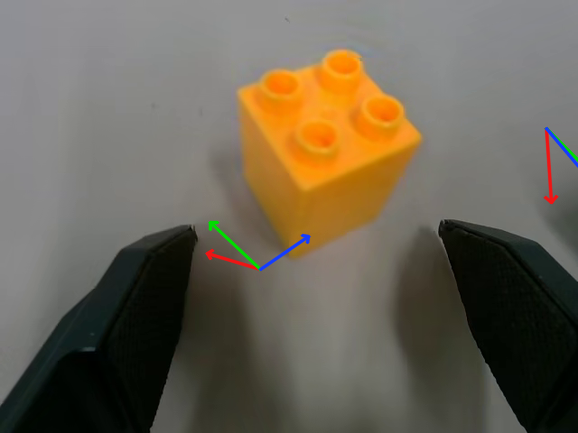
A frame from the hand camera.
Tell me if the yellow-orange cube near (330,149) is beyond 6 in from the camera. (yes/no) No
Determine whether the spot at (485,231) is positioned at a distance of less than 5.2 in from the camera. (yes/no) Yes
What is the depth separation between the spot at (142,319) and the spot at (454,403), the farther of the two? It's 1.0 in farther away.
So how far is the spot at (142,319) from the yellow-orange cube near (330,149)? About 2.0 in.
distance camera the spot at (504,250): It's about 2.8 in away.
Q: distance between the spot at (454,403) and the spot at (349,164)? About 2.6 in, straight-line.
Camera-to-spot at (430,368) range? Roughly 3.7 in from the viewpoint.
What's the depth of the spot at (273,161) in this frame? It's about 3.4 in away.
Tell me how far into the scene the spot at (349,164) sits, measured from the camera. It's roughly 3.1 in from the lens.
